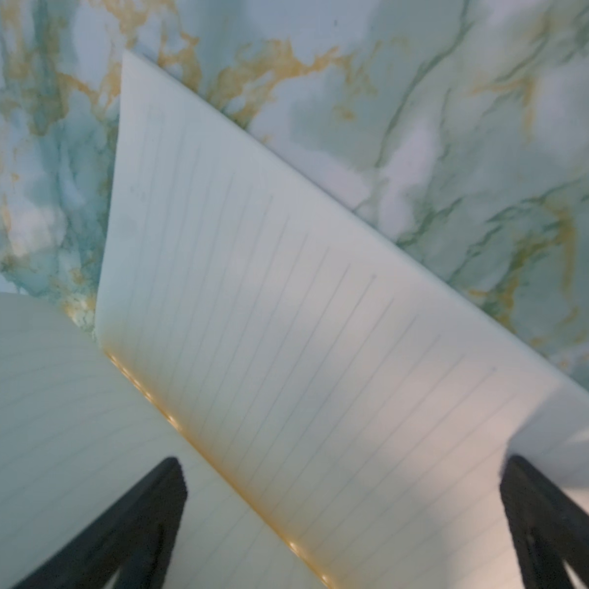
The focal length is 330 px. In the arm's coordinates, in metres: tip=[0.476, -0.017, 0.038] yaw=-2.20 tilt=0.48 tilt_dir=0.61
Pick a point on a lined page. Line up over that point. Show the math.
Lined page: at (360, 399)
Going straight down, the gripper lands at: (363, 419)
Offset right in the picture ≈ -0.002 m
Offset up in the picture ≈ 0.007 m
Picture right, in the arm's axes = (cos(yaw), sin(yaw)) = (cos(-2.20), sin(-2.20)) = (-0.589, -0.808)
Picture up, in the arm's axes = (-sin(yaw), cos(yaw)) = (0.808, -0.589)
Move = offset right · picture right + offset up · picture up = -0.002 · (-0.589, -0.808) + 0.007 · (0.808, -0.589) = (0.007, -0.003) m
Target = tip + move = (0.476, -0.017) + (0.007, -0.003) = (0.483, -0.020) m
Distance to move = √(0.007² + (-0.003)²) = 0.008 m
Lined up before moving (within 0.02 m)? 0.008 < 0.02, so yes
